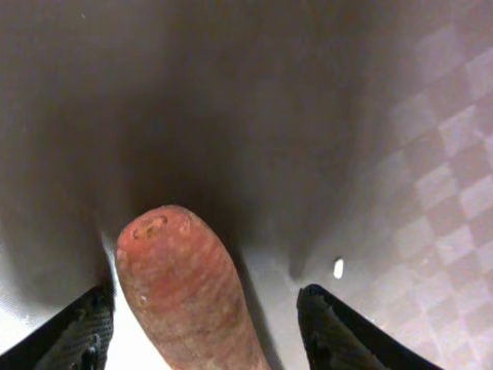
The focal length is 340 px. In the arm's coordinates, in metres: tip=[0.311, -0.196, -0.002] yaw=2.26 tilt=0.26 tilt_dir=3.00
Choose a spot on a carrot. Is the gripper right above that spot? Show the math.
Carrot: pixel (178, 278)
Where the gripper would land: (199, 303)
Gap right in the image ≈ -0.008 m
Gap up in the image ≈ 0.021 m
Image right, in the arm's axes = (cos(yaw), sin(yaw)) = (cos(2.26), sin(2.26)) = (-0.636, 0.772)
Image up, in the arm's axes = (-sin(yaw), cos(yaw)) = (-0.772, -0.636)
Move = gap right × image right + gap up × image up = -0.008 × (-0.636, 0.772) + 0.021 × (-0.772, -0.636) = (-0.011, -0.020) m
Goal = tip + move = (0.311, -0.196) + (-0.011, -0.020) = (0.300, -0.216) m
Length of the move = √((-0.011)² + (-0.020)²) = 0.023 m
Lined up (within 0.02 m)? 0.023 ≥ 0.02, so no
